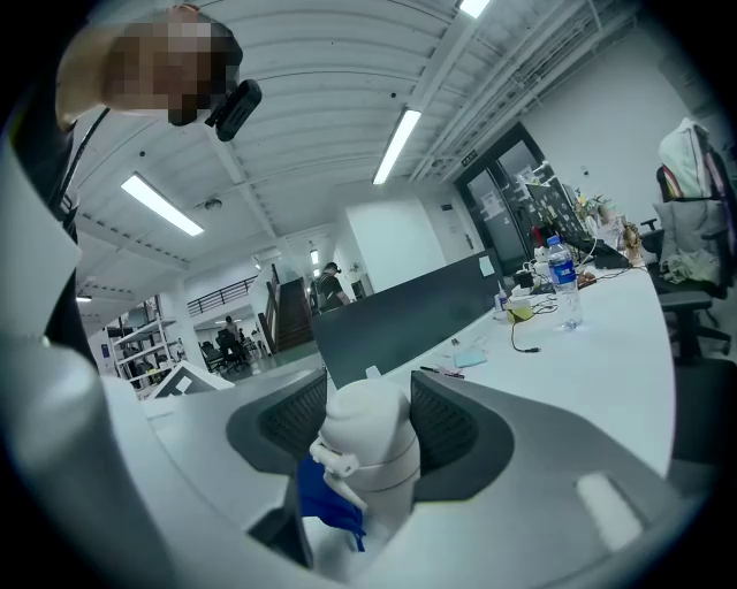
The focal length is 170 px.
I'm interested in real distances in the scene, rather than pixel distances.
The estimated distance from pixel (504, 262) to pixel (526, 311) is 345 cm.
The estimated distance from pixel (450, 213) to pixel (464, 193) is 70 cm.
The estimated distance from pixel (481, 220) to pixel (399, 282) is 236 cm.
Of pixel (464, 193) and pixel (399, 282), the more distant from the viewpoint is pixel (464, 193).
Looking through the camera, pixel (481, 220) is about 314 cm away.
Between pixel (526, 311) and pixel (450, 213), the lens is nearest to pixel (526, 311).
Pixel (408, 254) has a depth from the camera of 275 cm.
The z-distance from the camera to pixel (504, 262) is 300 cm.
